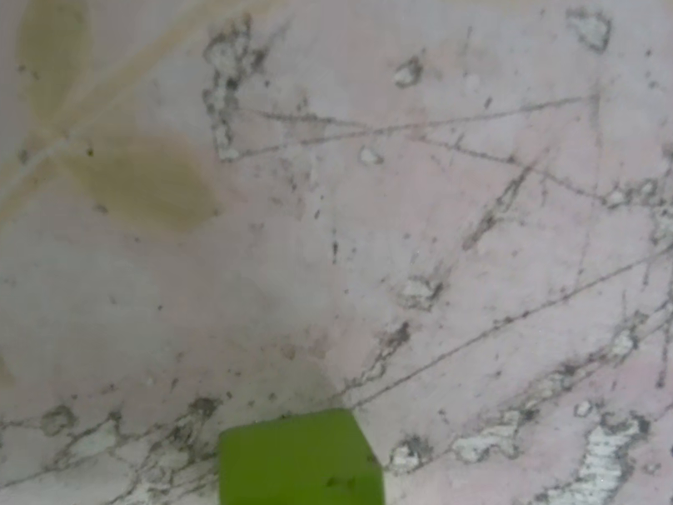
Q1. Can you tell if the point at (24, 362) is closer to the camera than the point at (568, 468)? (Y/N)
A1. Y

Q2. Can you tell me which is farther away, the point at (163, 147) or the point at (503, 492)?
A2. The point at (503, 492)

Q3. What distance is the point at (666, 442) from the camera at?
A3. 5.7 inches

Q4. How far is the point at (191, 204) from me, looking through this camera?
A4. 4.5 inches

